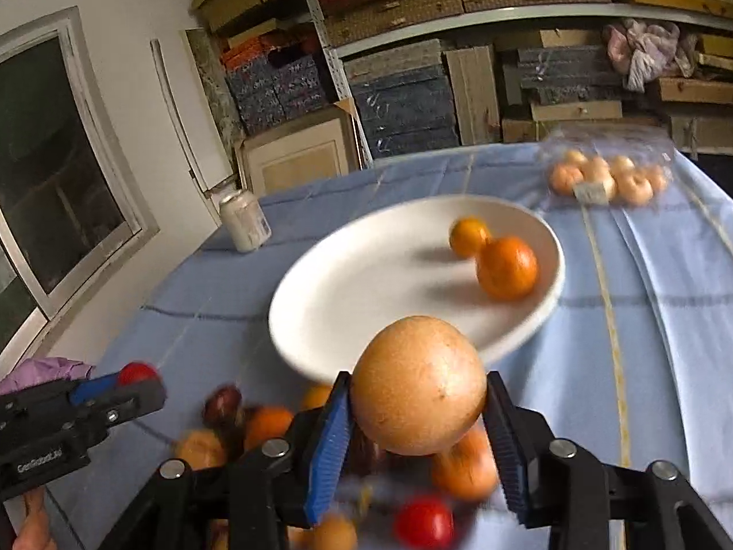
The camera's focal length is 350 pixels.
Operator: is the tan round fruit @ (417, 388) over 4 inches wide
Robot: no
Operator: At what distance from the camera does the red tomato @ (424, 523) appear?
Robot: 6 inches
Operator: So how far away from us is the white plate in this picture?
Robot: 14 inches
